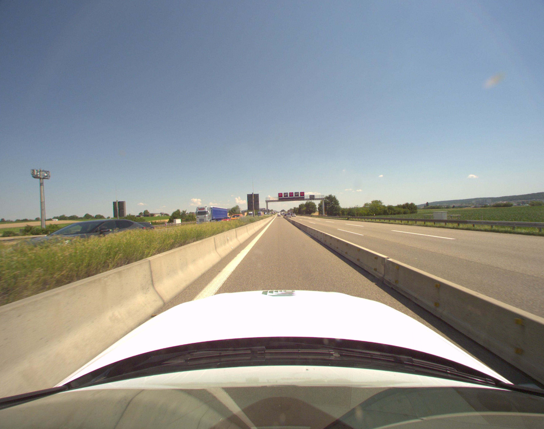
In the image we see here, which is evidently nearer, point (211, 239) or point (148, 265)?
point (148, 265)

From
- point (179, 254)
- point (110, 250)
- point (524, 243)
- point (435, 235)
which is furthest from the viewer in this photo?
point (435, 235)

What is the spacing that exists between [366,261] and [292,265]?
6.64 ft

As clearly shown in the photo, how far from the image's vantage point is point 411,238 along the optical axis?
11518 mm

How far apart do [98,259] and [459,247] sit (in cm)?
1193

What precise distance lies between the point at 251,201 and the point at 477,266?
92.6 ft

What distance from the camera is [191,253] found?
5052 millimetres

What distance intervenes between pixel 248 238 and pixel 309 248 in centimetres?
537

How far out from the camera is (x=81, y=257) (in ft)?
10.6

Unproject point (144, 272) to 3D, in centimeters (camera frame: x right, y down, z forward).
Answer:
(-215, 94, 331)

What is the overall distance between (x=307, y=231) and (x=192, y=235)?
10.6 meters

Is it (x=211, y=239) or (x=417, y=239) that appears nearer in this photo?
(x=211, y=239)

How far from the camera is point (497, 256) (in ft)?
22.2

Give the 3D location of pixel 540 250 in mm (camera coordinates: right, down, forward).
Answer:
(9917, 1363, 7622)

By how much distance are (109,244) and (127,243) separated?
296 millimetres

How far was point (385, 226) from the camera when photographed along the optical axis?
871 inches

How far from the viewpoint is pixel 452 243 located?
9.74 meters

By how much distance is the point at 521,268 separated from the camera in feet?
17.3

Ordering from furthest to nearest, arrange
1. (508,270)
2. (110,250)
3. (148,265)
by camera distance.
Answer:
(508,270) > (110,250) > (148,265)

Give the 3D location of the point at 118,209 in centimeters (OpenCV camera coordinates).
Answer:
(-2508, -66, 3234)

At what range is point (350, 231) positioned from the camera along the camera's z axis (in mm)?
17053

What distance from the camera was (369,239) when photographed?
38.7 ft
